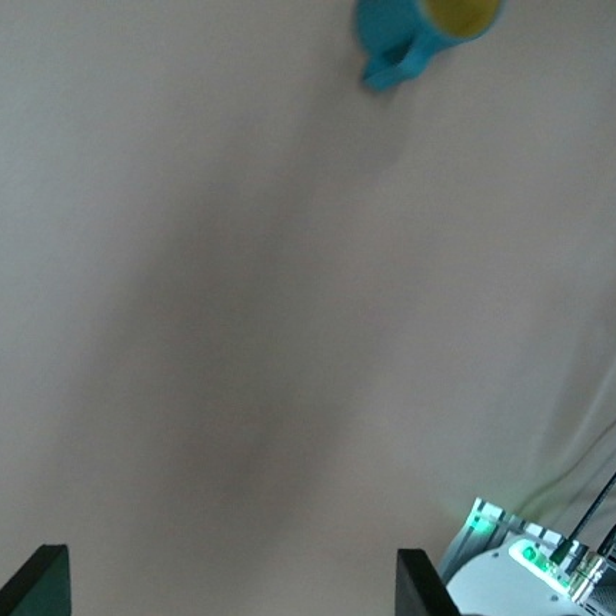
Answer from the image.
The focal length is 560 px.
* **lateral and vertical end effector move to the cup at pixel (400, 32):** 11cm right, 28cm up.
* **jaw tips to the cup at pixel (400, 32) forward along the tool axis:** 28cm.
